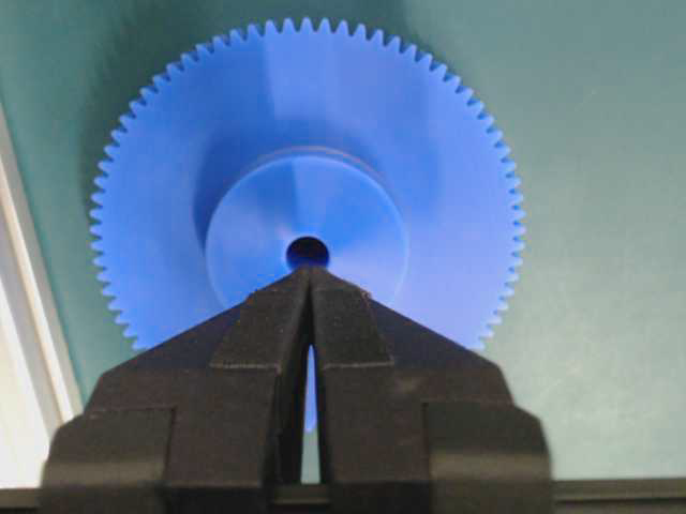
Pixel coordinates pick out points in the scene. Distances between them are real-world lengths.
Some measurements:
Straight-line distance, the point at 624,127 to the point at 310,23: 3.8in.
Measured in 3D, the distance from the point at 240,287 to the point at 182,132 is 1.8in.
Taking depth into account, the point at 79,167 and the point at 271,63 are 2.7in apart.
